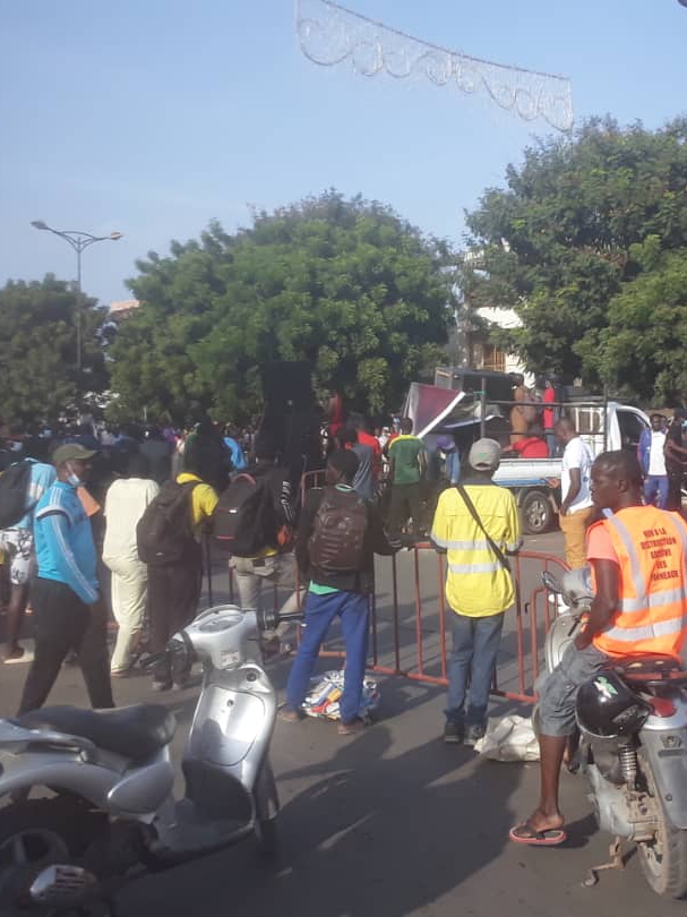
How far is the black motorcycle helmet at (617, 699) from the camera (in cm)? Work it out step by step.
Endpoints: (575, 707), (650, 707)
Physical size ≈ 30.3 cm
Size in pixels = 650 − 575 = 75 px
Focal length ≈ 1020 px
Depth = focal length × physical size / size in pixels = 1020 × 30.3 / 75 = 412.1 cm
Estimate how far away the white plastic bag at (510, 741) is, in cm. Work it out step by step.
Endpoints: (473, 746), (538, 746)
Physical size ≈ 36.0 cm
Size in pixels = 538 − 473 = 65 px
Depth = focal length × physical size / size in pixels = 1020 × 36.0 / 65 = 564.9 cm
